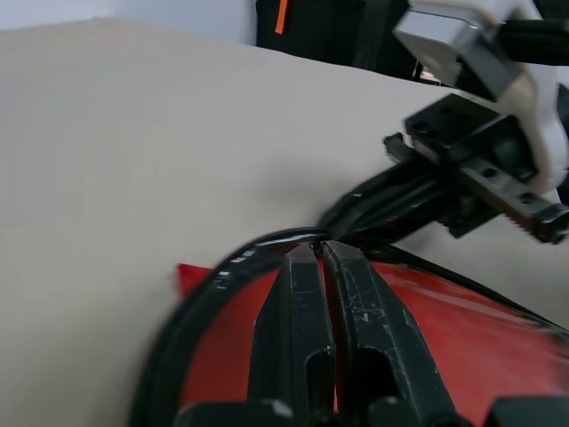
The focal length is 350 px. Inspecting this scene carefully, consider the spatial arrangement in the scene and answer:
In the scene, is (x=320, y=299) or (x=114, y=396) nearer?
(x=320, y=299)

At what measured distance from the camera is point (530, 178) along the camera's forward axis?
154mm

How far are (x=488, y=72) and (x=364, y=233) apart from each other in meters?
0.080

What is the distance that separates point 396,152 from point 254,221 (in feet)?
0.305

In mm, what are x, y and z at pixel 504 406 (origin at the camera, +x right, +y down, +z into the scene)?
(31, 27, 48)

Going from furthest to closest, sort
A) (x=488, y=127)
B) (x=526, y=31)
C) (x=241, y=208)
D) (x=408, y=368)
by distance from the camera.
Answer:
(x=241, y=208), (x=488, y=127), (x=526, y=31), (x=408, y=368)

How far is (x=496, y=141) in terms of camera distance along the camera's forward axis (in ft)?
0.475

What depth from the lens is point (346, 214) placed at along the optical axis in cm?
16.8

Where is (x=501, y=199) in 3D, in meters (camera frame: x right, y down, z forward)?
(0.083, -0.006, 0.131)

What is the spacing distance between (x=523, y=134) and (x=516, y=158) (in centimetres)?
1.0

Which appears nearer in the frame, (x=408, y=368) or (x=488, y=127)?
(x=408, y=368)

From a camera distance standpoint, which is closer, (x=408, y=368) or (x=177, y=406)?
(x=408, y=368)

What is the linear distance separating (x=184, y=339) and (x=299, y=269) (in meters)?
0.079

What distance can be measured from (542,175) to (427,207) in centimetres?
5.0

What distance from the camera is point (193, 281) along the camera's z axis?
0.564 ft

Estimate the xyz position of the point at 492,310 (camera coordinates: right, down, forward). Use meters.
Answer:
(0.101, 0.046, 0.168)

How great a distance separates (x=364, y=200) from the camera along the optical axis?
16.8cm

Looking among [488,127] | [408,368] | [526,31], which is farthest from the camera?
[488,127]

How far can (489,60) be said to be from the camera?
11.6 cm

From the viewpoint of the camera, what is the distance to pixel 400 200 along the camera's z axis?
0.161 meters

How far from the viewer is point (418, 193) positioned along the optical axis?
6.31 inches

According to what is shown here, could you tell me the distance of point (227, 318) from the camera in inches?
5.77

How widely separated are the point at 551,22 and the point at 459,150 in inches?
2.08
